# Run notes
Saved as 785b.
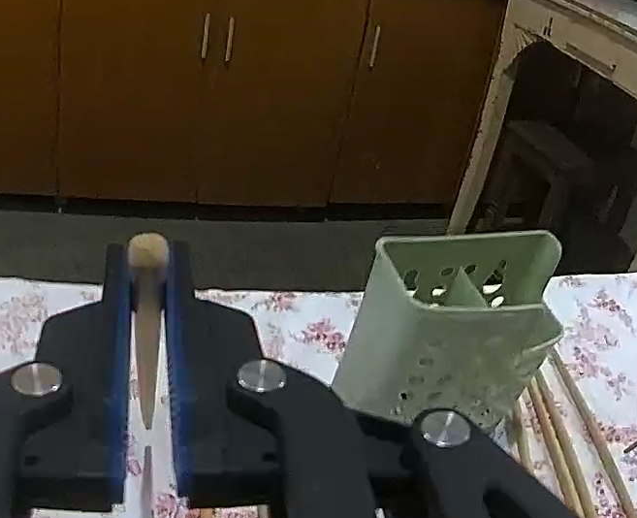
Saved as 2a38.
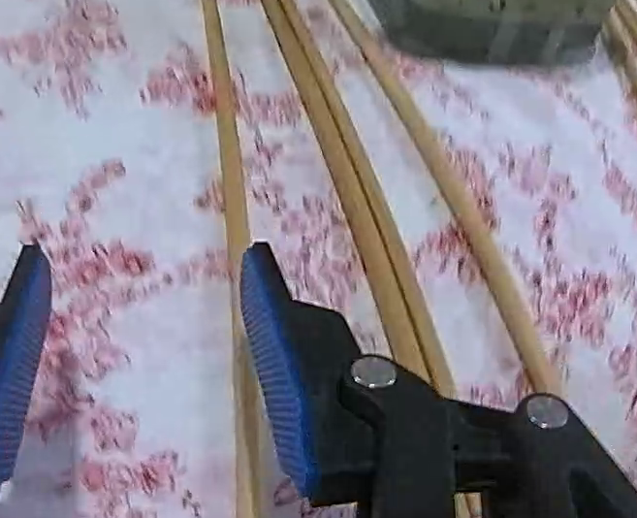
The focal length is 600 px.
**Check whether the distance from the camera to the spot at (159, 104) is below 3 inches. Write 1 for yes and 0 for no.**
0

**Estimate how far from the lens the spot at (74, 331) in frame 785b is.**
Its depth is about 3.6 inches.

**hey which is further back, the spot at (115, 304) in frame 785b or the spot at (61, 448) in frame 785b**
Farther: the spot at (115, 304) in frame 785b

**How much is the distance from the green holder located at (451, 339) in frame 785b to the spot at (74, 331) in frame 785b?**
Approximately 9.8 inches.

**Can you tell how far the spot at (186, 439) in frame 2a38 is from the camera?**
Depth: 5.9 inches.

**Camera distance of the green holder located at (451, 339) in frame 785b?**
12.3 inches or so.

